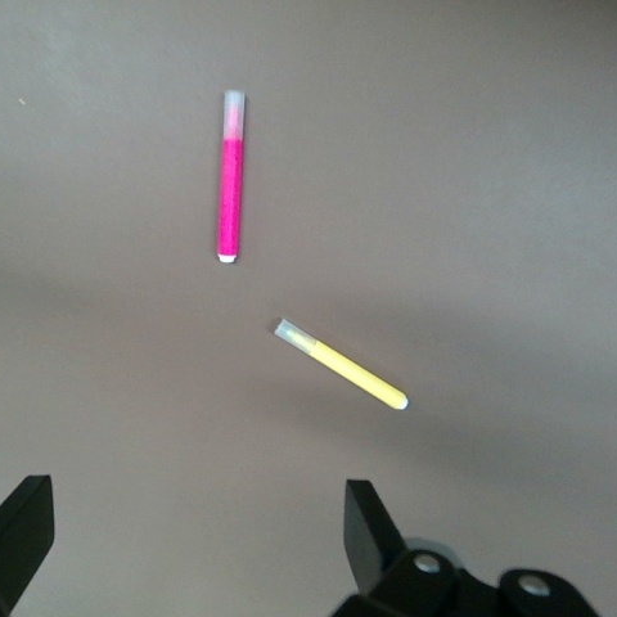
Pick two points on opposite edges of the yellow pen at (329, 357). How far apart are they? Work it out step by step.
Actual span ≈ 13.3 cm
Edge pixels: (278, 325), (405, 405)
Apparent span = √((405 - 278)² + (405 - 325)²) = 150 px
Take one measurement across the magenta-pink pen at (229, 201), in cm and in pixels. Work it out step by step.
Actual span ≈ 13.3 cm
Edge pixels: (227, 263), (235, 92)
Apparent span = √((235 - 227)² + (263 - 92)²) = 171 px
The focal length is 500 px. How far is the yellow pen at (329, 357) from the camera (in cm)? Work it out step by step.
Distance from the camera = focal length × actual span / apparent span = 500 × 13.3 / 150 = 44.3 cm
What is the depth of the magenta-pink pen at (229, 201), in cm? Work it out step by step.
Distance from the camera = focal length × actual span / apparent span = 500 × 13.3 / 171 = 38.9 cm
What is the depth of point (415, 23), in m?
0.369
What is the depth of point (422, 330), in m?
0.427
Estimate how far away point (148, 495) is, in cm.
49.0
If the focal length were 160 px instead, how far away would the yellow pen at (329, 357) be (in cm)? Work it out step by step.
Distance from the camera = focal length × actual span / apparent span = 160 × 13.3 / 150 = 14.2 cm
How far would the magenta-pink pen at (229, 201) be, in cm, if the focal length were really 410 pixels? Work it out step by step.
Distance from the camera = focal length × actual span / apparent span = 410 × 13.3 / 171 = 31.9 cm
